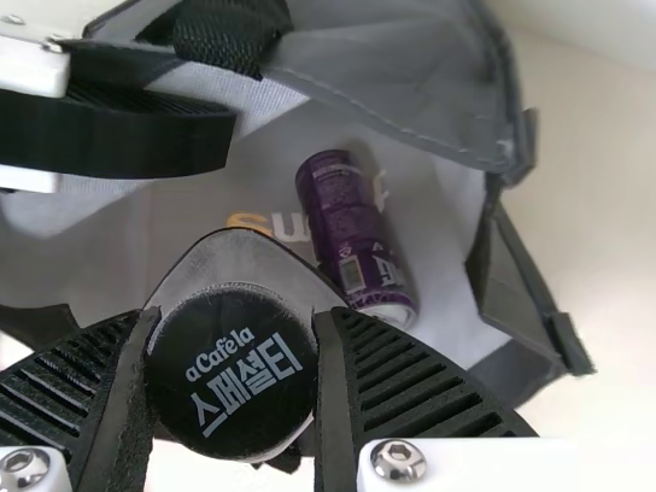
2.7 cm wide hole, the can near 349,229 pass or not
no

